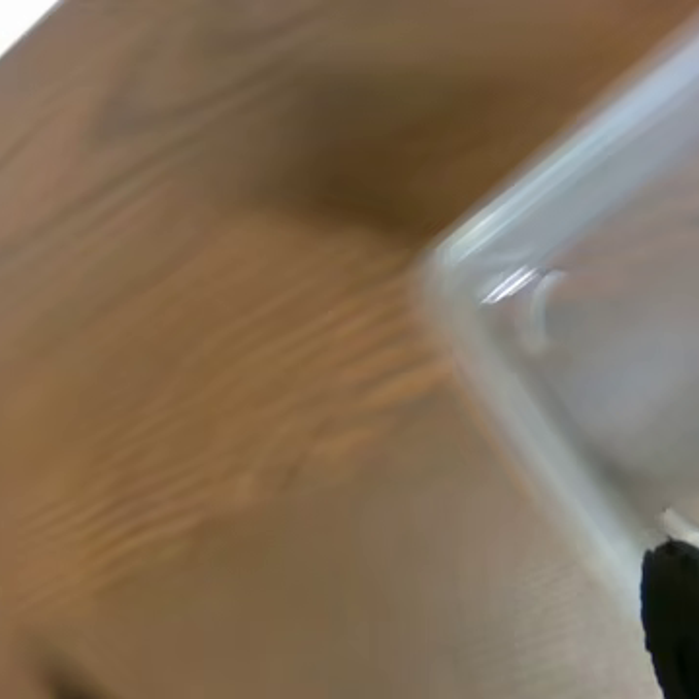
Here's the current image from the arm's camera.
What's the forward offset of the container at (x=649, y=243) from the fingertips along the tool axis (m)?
0.220 m

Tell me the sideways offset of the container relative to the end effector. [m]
0.151 m to the right

